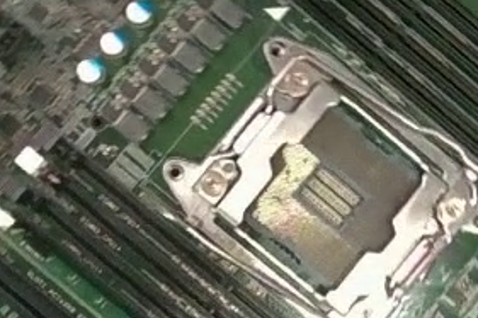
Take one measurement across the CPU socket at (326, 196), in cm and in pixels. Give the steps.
Physical size ≈ 7.6 cm
Edge pixels: (268, 282), (391, 103)
Size in pixels = √((391 − 268)² + (282 − 103)²) = 217 px
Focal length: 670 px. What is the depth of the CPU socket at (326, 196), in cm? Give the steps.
Depth = focal length × physical size ÷ size in pixels = 670 × 7.6 ÷ 217 = 23.5 cm
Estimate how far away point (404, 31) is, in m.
0.234
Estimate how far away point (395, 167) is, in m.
0.236
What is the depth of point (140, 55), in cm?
23.8
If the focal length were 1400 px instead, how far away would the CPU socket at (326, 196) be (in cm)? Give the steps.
Depth = focal length × physical size ÷ size in pixels = 1400 × 7.6 ÷ 217 = 49.0 cm
